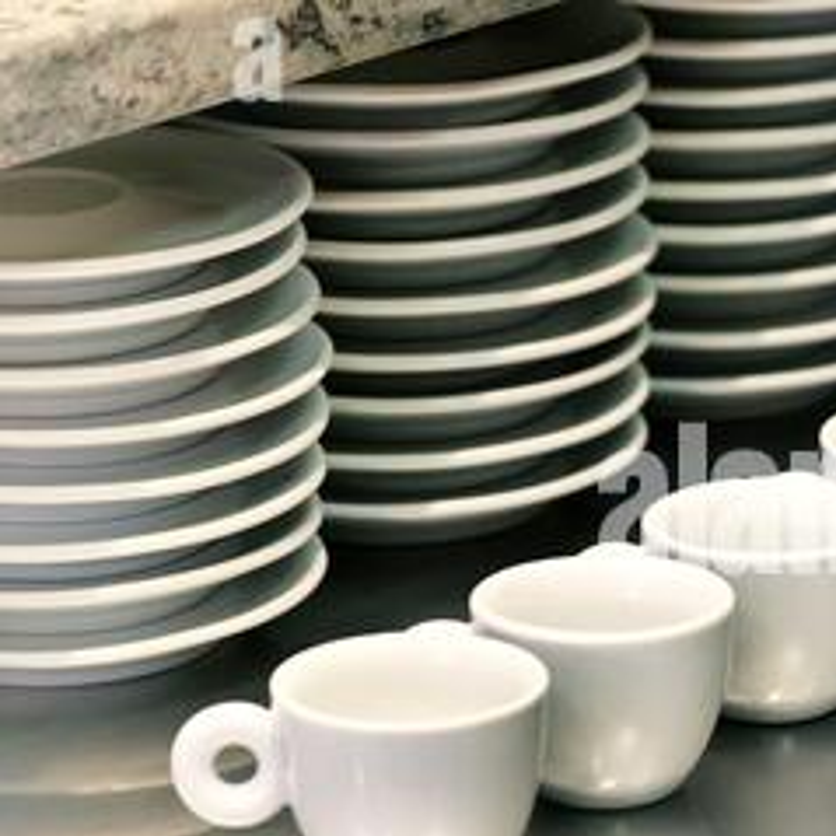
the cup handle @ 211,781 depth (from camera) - 1.2 m
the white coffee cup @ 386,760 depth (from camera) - 1.2 m
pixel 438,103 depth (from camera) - 1.4 m
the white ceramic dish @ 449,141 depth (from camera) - 1.4 m
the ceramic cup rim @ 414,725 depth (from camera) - 1.2 m
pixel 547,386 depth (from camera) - 1.4 m
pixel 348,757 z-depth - 1.2 m
